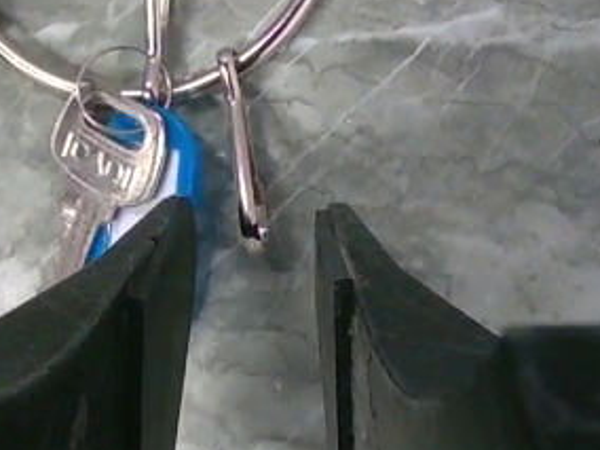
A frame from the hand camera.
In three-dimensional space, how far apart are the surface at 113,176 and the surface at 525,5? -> About 0.085 m
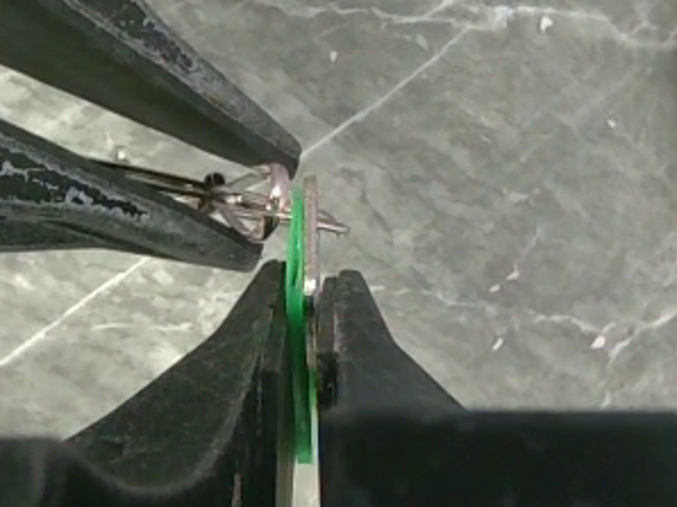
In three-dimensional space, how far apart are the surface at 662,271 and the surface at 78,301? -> About 0.360 m
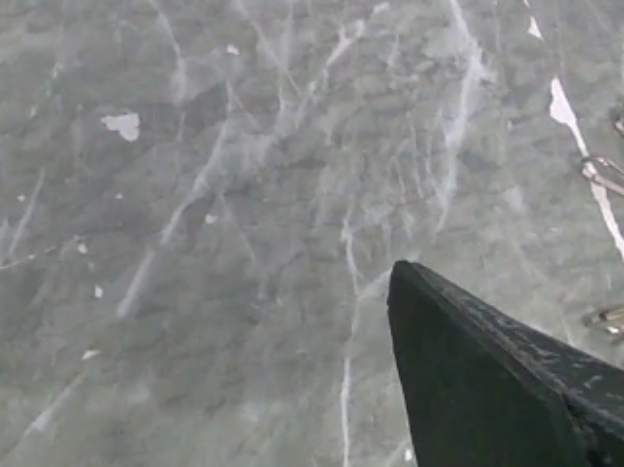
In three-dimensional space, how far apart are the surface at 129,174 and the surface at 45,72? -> About 0.050 m
